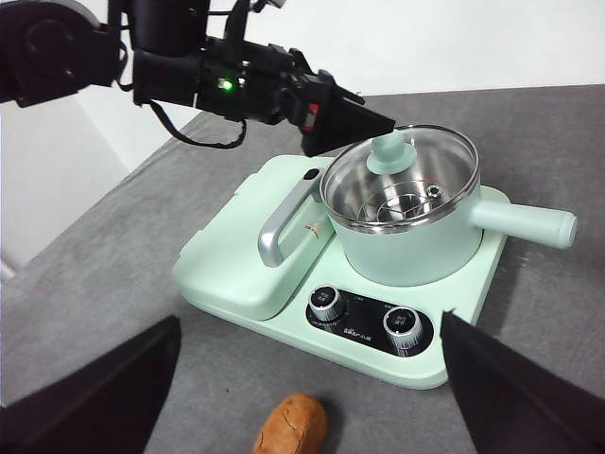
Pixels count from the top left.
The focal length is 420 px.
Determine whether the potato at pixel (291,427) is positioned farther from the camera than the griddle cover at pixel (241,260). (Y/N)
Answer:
N
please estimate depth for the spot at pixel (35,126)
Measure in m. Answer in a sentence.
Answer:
The range from the camera to the spot at pixel (35,126) is 1.337 m.
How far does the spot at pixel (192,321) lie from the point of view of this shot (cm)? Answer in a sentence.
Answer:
From where the picture was taken, the spot at pixel (192,321) is about 57.9 cm away.
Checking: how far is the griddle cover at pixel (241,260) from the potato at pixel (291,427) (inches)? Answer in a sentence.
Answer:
The distance separating the griddle cover at pixel (241,260) and the potato at pixel (291,427) is roughly 7.6 in.
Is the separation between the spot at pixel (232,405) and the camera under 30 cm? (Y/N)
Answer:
N
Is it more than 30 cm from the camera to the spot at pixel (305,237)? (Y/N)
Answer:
Y
